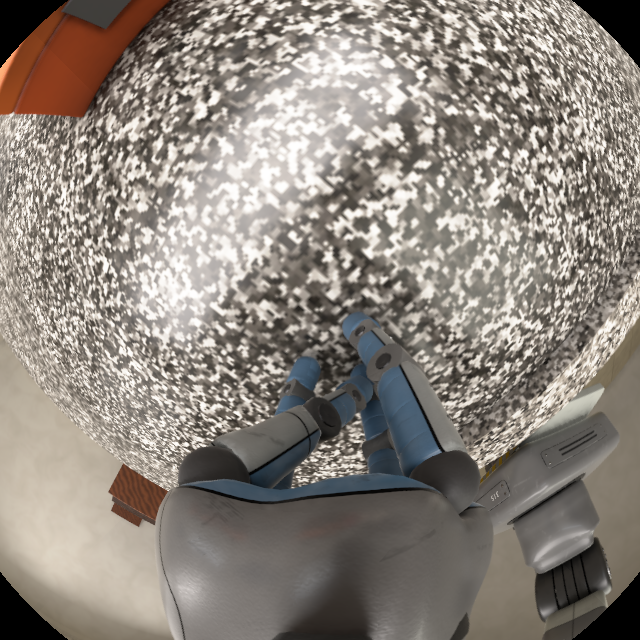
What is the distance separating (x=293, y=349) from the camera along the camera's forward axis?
14.1 centimetres

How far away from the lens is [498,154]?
0.270 feet

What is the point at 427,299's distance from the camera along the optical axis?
123 mm

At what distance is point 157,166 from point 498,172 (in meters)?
0.179

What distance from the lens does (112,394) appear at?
181 mm

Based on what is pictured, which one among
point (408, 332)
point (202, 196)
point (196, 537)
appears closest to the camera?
point (196, 537)

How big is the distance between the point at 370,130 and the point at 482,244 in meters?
0.081

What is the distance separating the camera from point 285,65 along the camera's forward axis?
69 mm

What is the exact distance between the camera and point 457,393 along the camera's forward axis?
15.6 centimetres

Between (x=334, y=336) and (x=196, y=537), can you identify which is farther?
(x=334, y=336)

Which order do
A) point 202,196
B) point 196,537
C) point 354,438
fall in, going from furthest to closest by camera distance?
point 354,438, point 202,196, point 196,537

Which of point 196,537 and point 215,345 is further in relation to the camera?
point 215,345

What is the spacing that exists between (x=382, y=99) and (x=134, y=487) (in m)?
1.791

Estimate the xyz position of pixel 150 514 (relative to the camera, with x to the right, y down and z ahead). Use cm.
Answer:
(-99.7, 114.4, 86.9)

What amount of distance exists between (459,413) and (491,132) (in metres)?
0.195

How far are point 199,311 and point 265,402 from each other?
0.255 ft

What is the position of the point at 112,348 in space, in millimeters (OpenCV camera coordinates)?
(-172, 24, 151)

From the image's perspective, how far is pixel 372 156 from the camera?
0.092m

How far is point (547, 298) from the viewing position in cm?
11.7

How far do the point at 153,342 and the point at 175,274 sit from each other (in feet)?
0.195

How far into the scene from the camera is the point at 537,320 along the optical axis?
12.5 cm

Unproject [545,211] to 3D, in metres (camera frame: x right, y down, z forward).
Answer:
(0.134, -0.065, 0.092)

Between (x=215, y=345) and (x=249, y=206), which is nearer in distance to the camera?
(x=249, y=206)
